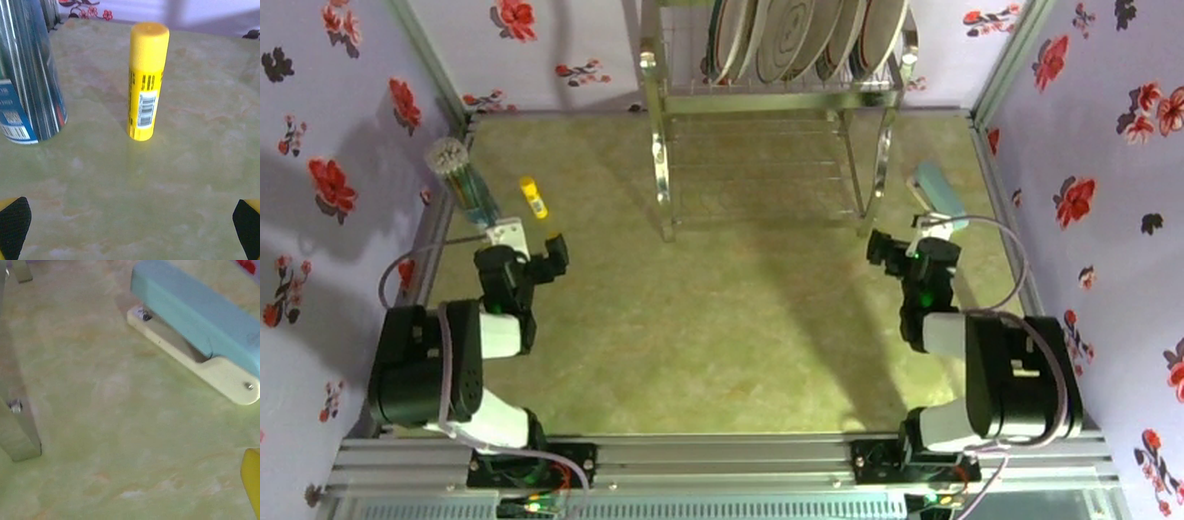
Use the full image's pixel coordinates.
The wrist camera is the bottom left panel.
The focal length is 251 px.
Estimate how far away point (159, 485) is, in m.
0.162
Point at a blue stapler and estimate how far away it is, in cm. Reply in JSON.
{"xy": [207, 340], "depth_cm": 18.9}
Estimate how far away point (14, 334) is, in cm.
27.7
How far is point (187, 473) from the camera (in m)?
0.165
